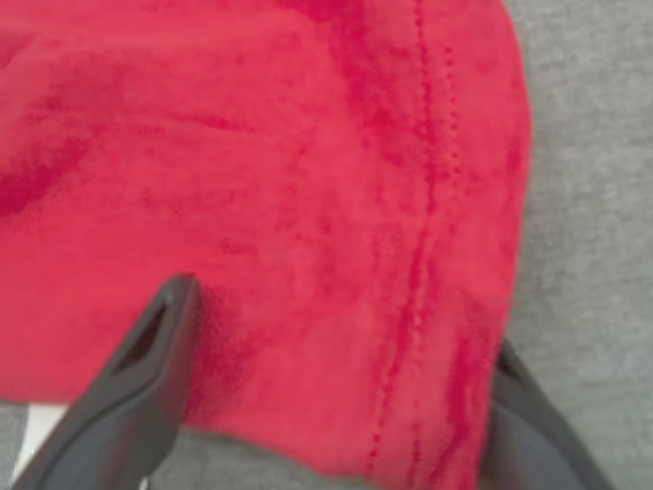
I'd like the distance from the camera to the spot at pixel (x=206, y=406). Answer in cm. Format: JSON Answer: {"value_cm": 9.6}
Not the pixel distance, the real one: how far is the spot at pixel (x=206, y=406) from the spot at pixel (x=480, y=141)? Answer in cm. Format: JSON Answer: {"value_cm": 6.3}
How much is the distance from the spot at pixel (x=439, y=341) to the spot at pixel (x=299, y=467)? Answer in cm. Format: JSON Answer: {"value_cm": 2.8}
